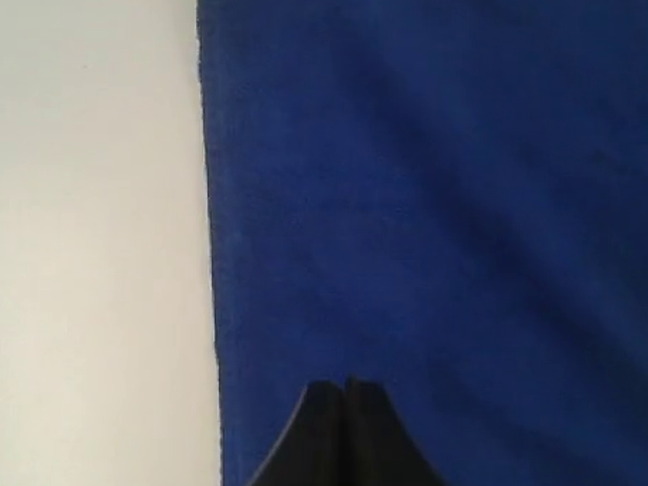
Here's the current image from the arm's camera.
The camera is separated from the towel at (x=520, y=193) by 25.4 cm.
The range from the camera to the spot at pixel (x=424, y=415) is 24.9 cm.
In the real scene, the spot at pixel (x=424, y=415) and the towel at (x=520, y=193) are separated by 8.7 cm, point to point.
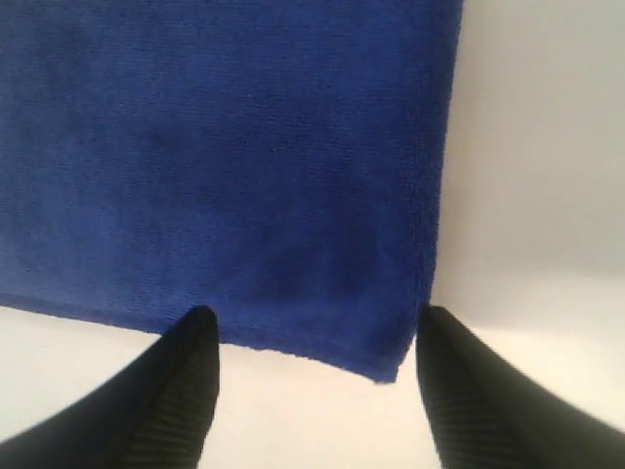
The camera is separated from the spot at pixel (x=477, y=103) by 13.0 cm.
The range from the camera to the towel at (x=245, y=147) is 14.1 cm.
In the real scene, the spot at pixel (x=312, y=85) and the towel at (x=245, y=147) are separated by 2.7 cm, point to point.
